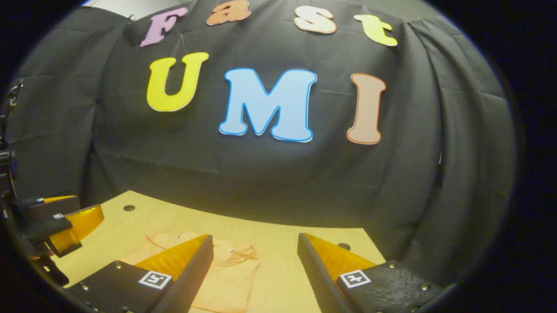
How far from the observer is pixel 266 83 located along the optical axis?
0.602 m

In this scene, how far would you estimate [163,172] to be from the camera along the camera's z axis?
0.635m

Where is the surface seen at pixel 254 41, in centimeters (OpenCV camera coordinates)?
(-8.0, -55.8, 58.5)

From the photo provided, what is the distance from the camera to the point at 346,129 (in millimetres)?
603

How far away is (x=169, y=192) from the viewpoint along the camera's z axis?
0.646m

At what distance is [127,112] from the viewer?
0.589 meters

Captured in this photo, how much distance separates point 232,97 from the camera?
61.0 centimetres

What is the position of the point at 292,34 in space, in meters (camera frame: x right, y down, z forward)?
(0.085, -0.595, 0.573)

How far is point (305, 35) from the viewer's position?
569 millimetres

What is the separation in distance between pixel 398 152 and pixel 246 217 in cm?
68.7

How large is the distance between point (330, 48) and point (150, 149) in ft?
3.021

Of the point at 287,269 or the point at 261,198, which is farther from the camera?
the point at 261,198

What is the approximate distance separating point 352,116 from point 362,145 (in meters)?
0.125

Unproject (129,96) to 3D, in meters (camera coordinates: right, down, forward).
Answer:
(-0.721, -0.357, 0.578)

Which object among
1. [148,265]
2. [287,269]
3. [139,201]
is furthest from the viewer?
[139,201]

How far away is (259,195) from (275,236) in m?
0.187

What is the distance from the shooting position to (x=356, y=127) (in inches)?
23.27

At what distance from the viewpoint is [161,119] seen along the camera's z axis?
0.607 metres

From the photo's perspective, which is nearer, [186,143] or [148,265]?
[148,265]

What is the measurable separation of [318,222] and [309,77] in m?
0.642

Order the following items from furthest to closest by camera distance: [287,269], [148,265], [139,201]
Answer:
[139,201], [287,269], [148,265]

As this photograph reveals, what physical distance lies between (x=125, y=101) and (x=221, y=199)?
74.4 centimetres

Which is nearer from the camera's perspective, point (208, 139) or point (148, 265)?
point (148, 265)
